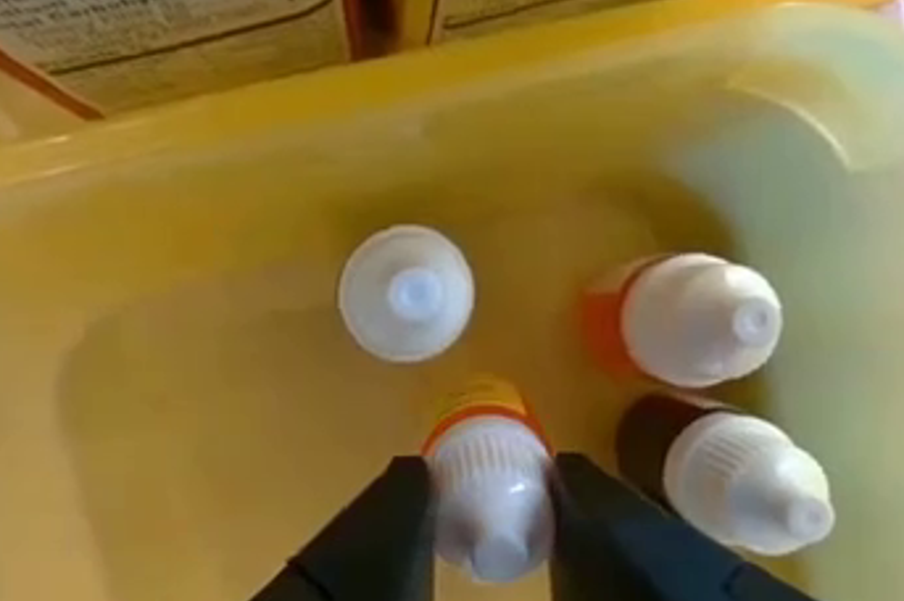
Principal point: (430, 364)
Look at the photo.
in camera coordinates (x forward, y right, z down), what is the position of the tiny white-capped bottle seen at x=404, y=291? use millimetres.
[102, -2, -8]
